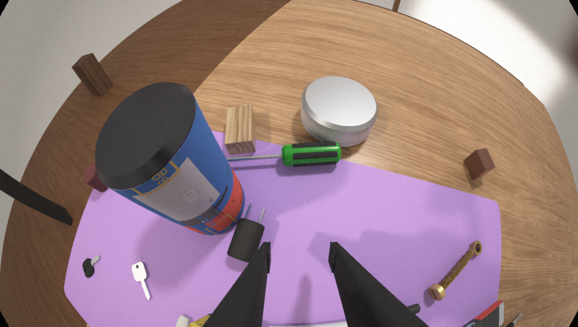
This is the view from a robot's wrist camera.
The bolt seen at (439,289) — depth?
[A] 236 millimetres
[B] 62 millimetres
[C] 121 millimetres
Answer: C
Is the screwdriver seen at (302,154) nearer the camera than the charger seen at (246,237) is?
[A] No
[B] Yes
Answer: A
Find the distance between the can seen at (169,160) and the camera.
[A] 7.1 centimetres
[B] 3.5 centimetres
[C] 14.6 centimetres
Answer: A
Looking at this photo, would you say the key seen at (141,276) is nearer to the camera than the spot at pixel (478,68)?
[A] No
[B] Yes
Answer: B
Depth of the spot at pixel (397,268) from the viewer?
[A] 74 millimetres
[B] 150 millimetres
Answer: B
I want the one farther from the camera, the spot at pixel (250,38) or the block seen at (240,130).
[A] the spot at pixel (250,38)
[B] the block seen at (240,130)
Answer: A
